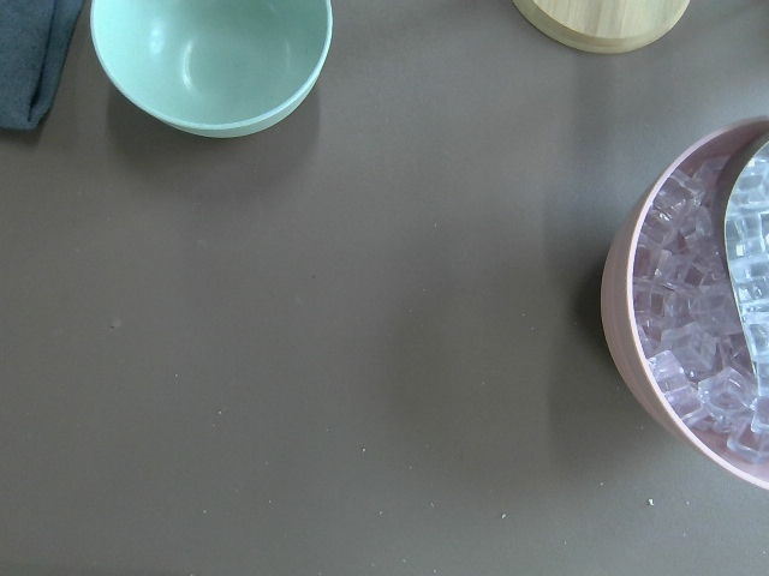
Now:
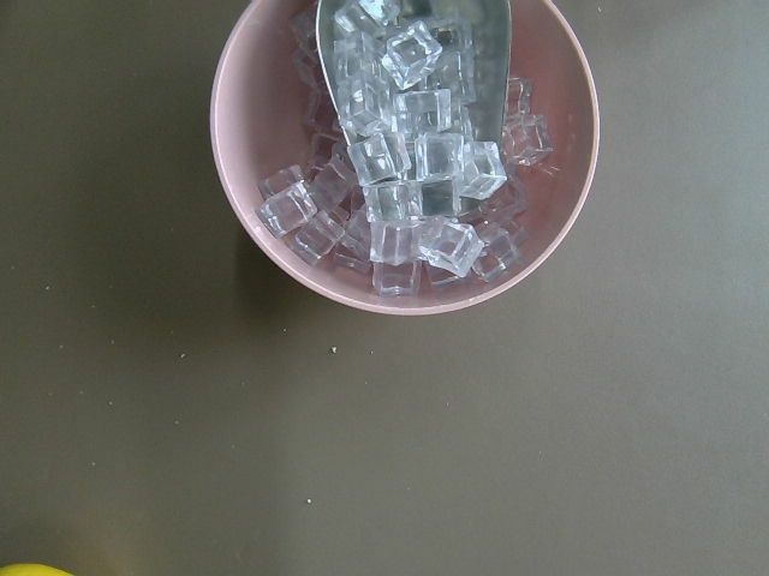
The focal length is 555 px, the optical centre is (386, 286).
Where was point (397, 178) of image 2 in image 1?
out of view
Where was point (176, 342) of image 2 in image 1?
[495, 502]
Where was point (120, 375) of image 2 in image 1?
[442, 539]
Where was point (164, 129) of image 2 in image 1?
[469, 279]
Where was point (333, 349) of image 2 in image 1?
[650, 502]
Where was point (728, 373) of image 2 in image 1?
out of view
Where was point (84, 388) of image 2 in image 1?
[406, 555]
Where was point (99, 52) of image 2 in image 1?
[401, 203]
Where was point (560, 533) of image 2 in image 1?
out of view
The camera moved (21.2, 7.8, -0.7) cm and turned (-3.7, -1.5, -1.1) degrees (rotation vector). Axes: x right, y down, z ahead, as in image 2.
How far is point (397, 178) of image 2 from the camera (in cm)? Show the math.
In image 1: out of view, so can't triangulate
Depth by eye ≈ 29.1 cm
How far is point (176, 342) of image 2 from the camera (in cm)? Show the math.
In image 1: (495, 502)
Lens distortion: small
With the camera's turn undone = (495, 502) rotated by (3.7, 1.5, 1.1) degrees = (504, 465)
Disparity in x = 504 - 176 = 328 px
Pixels from centre = 504 - 386 = 118 px
Depth = (focal length · move right - pixels from centre · move ahead) / disparity = (555 · 21.2 - 118 · (-0.7)) / 328 = (11766 - (-82.6)) / 328 = 11848.6 / 328 = 36.1 cm
